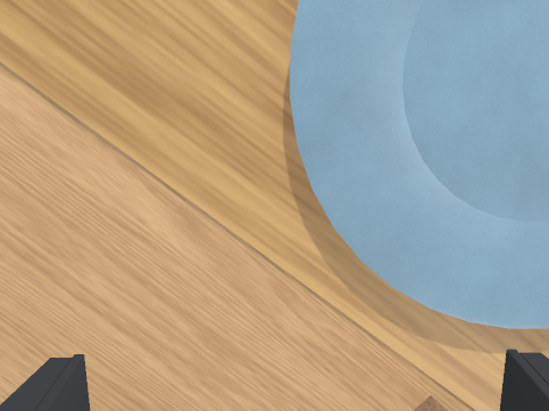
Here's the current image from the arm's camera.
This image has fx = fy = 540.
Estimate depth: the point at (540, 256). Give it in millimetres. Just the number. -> 246
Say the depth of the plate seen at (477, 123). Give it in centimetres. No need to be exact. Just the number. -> 24
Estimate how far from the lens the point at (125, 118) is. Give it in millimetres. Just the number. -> 236
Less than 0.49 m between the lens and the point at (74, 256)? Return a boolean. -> True
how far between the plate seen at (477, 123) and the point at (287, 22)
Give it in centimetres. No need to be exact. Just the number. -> 9
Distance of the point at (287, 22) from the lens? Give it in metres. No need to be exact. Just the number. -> 0.23
